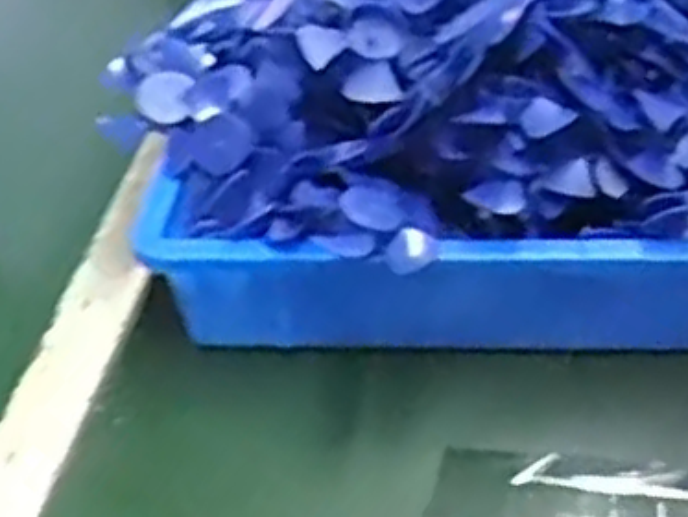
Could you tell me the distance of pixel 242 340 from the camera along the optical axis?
0.620 m

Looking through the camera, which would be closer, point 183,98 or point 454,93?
point 454,93

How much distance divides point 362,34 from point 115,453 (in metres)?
0.239

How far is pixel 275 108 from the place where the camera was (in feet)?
1.977

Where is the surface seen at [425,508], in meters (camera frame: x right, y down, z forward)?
(0.037, 0.115, 0.548)

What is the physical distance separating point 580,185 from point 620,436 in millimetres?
122

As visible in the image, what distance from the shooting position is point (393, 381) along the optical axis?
1.973 ft

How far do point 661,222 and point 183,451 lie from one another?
25.3 centimetres

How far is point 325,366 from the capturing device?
2.006 ft

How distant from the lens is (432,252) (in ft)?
1.824

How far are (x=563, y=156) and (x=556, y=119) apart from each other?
19 mm

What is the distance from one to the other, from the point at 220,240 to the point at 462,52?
0.484 ft

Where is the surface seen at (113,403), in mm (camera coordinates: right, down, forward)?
(-114, 72, 609)

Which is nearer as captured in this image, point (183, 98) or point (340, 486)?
point (340, 486)

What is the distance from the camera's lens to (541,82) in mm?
568

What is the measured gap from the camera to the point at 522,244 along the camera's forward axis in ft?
1.822

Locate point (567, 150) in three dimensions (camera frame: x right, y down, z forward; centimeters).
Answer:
(10.6, -5.2, 56.1)

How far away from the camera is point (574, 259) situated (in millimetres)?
554

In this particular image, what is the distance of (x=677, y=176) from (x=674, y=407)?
0.373 feet

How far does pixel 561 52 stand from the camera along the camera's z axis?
565mm
